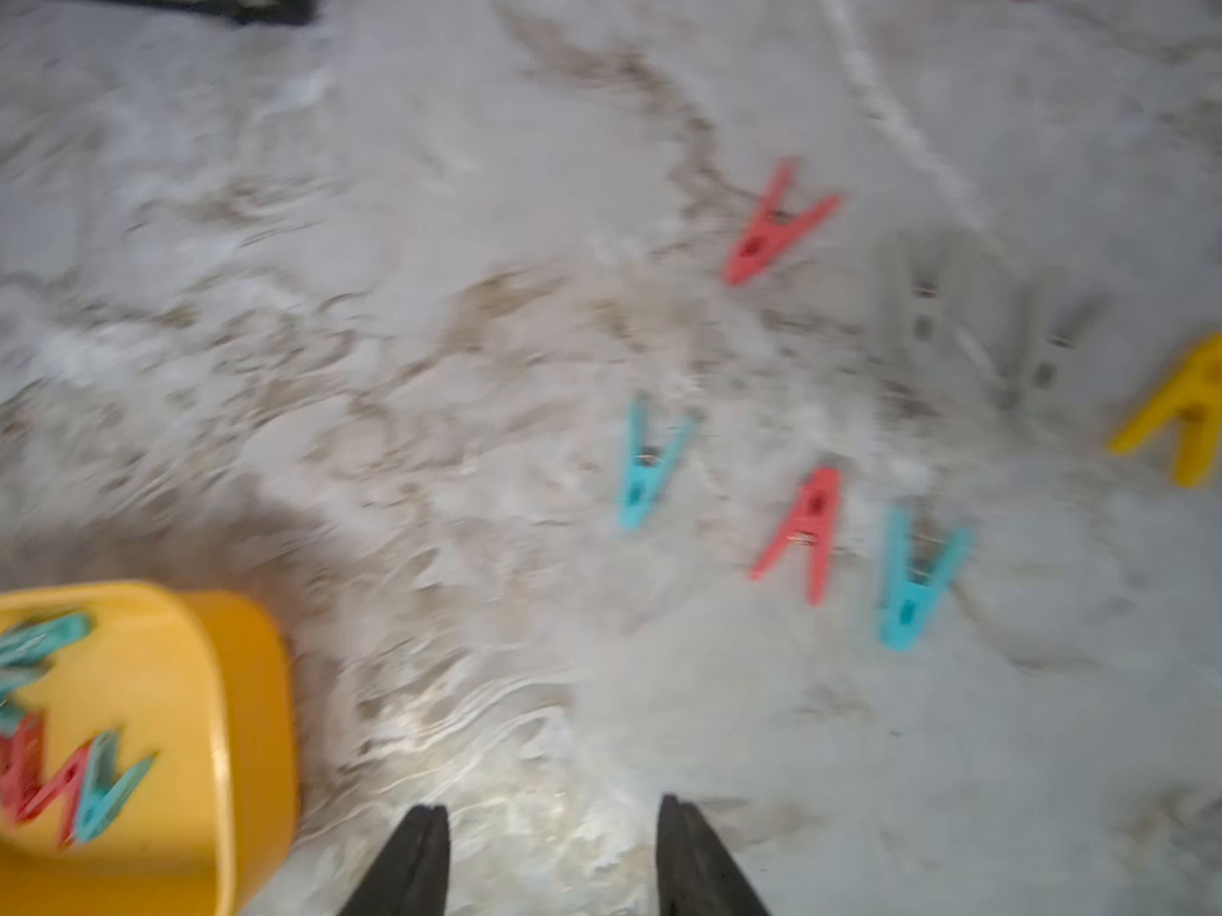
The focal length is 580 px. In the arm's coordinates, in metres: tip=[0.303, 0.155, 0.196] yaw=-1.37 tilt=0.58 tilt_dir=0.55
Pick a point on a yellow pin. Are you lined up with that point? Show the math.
Yellow pin: at (1183, 410)
Where the gripper would land: (641, 651)
Offset right in the image ≈ 0.217 m
Offset up in the image ≈ 0.098 m
Image right, in the arm's axes = (cos(yaw), sin(yaw)) = (cos(-1.37), sin(-1.37)) = (0.199, -0.980)
Image up, in the arm's axes = (-sin(yaw), cos(yaw)) = (0.980, 0.199)
Move = offset right · image right + offset up · image up = 0.217 · (0.199, -0.980) + 0.098 · (0.980, 0.199) = (0.139, -0.193) m
Goal = tip + move = (0.303, 0.155) + (0.139, -0.193) = (0.442, -0.038) m
Length of the move = √(0.139² + (-0.193)²) = 0.238 m
Lined up (within 0.02 m)? 0.238 ≥ 0.02, so no
